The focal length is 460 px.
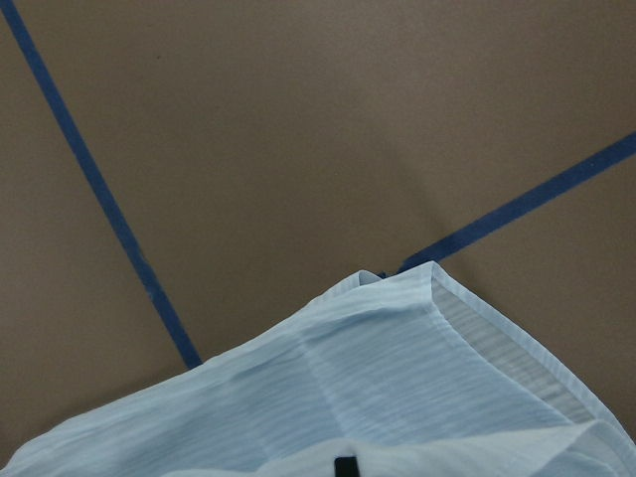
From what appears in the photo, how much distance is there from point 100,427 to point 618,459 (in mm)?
282

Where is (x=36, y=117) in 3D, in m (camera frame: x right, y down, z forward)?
(-0.179, -0.076, 0.290)

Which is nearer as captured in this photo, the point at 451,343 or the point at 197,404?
the point at 451,343

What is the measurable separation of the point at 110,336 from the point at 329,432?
0.142m

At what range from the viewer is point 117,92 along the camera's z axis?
282 millimetres

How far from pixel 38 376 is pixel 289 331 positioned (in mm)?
164

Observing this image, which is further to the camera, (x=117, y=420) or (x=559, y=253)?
(x=117, y=420)

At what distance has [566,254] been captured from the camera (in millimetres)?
234

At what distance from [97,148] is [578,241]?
0.279m

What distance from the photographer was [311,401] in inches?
10.00

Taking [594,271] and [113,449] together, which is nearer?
[594,271]

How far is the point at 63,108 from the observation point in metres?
0.288

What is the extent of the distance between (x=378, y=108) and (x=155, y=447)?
0.233m

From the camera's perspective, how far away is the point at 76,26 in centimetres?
28.7

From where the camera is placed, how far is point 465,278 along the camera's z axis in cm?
24.3

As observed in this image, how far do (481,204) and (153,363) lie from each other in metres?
0.208

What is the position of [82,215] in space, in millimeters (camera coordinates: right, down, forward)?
(-147, -14, 285)

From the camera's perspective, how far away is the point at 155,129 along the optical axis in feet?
0.911

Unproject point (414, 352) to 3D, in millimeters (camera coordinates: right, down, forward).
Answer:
(51, 61, 245)

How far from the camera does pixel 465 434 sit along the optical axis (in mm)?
240

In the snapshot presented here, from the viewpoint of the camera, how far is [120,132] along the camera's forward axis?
11.07 inches
